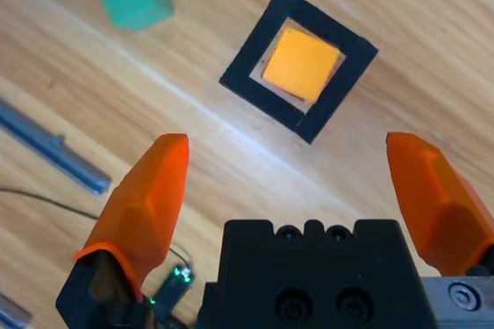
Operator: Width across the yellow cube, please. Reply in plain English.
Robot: I'd put it at 40 mm.
